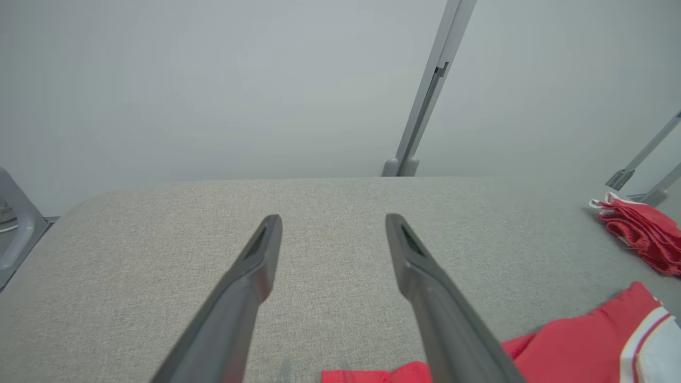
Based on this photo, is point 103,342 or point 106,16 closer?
point 103,342

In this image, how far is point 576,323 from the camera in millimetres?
253

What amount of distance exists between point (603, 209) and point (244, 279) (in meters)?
0.591

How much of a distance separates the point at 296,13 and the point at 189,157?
386mm

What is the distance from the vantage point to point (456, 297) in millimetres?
67

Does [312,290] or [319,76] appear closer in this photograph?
[312,290]

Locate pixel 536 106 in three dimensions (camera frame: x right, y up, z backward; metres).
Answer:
(0.553, 0.281, -0.721)

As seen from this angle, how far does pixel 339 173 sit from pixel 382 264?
0.465 metres

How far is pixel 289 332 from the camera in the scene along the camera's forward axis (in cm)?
22.9

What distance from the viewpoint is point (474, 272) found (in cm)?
30.4

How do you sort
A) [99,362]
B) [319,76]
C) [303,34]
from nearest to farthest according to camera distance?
[99,362], [303,34], [319,76]

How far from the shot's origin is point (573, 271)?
33.0 centimetres

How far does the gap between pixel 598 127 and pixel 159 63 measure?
1.237 metres

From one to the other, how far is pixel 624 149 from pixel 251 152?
1.316 meters

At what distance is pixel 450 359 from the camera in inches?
2.25

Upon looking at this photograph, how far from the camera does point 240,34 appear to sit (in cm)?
46.5

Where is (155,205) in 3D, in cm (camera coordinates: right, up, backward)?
(-24.4, 0.0, -33.3)

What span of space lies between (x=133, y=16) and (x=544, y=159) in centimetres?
115.6

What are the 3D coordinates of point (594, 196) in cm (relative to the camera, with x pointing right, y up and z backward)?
(51.4, 1.9, -50.9)

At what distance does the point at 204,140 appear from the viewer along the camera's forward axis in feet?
1.895

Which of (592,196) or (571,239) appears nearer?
(571,239)

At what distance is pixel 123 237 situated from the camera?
0.287 meters

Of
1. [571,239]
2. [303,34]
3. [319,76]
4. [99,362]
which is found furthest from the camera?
[319,76]
